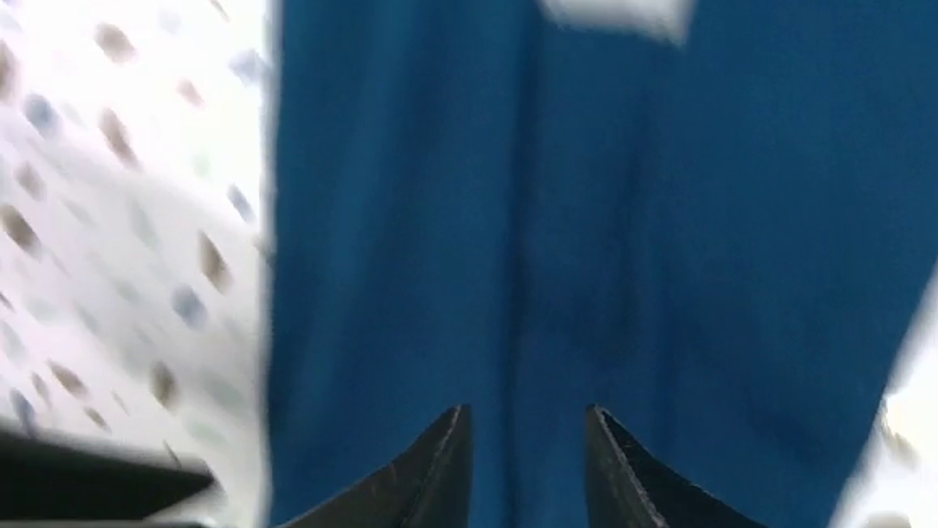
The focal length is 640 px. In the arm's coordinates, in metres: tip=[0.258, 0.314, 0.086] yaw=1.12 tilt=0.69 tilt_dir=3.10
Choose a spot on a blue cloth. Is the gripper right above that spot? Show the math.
Blue cloth: at (729, 191)
Spot straight below the gripper: (592, 349)
Offset right in the image ≈ 0.040 m
Offset up in the image ≈ 0.052 m
Image right, in the arm's axes = (cos(yaw), sin(yaw)) = (cos(1.12), sin(1.12)) = (0.436, 0.900)
Image up, in the arm's axes = (-sin(yaw), cos(yaw)) = (-0.900, 0.436)
Move = offset right × image right + offset up × image up = 0.040 × (0.436, 0.900) + 0.052 × (-0.900, 0.436) = (-0.029, 0.059) m
Target = tip + move = (0.258, 0.314) + (-0.029, 0.059) = (0.229, 0.373) m
Distance to move = √((-0.029)² + 0.059²) = 0.066 m
Lined up (within 0.02 m)? 0.066 ≥ 0.02, so no
